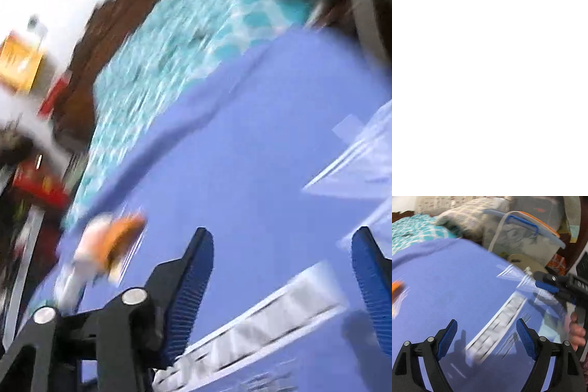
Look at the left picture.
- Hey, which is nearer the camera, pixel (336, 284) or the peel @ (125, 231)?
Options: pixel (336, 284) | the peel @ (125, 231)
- pixel (336, 284)
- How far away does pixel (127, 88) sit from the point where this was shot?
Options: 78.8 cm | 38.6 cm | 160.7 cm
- 160.7 cm
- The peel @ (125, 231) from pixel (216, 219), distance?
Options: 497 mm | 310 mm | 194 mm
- 194 mm
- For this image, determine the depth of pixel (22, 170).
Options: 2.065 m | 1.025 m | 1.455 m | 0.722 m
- 2.065 m
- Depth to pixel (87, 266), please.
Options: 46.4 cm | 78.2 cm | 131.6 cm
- 46.4 cm
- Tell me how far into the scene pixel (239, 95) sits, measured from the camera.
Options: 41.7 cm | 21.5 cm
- 41.7 cm
